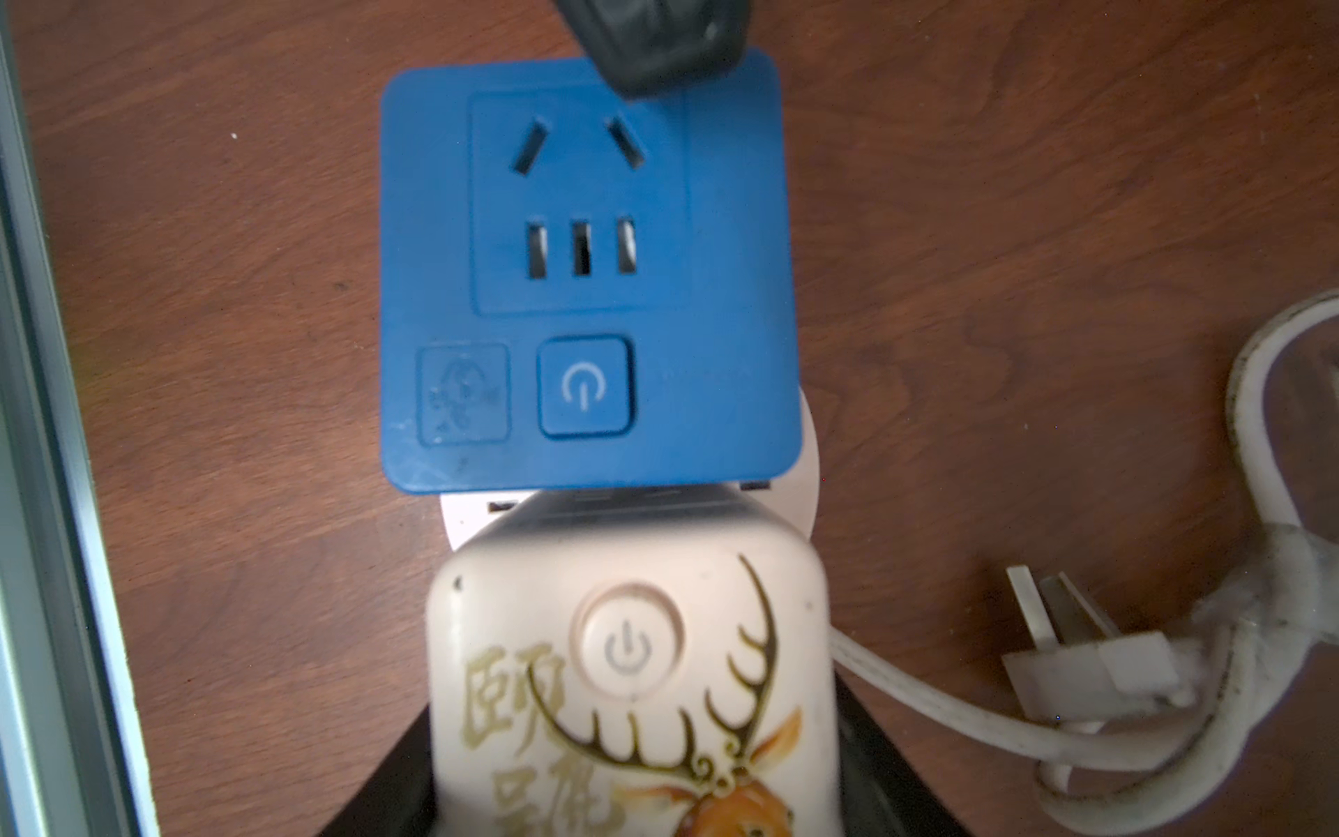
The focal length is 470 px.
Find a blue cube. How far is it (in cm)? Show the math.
Position in the image: (587, 268)
Endpoints: (381, 283), (790, 264)
Apparent span = √((790 - 381)² + (283 - 264)²) = 409 px
True span ≈ 6.3 cm
Distance = focal length · true span / apparent span = 470 · 6.3 / 409 = 7.2 cm
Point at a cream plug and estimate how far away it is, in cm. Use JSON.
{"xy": [630, 652], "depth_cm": 5.9}
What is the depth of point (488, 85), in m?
0.075
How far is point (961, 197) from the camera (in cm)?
14.8
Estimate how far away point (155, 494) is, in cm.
15.2
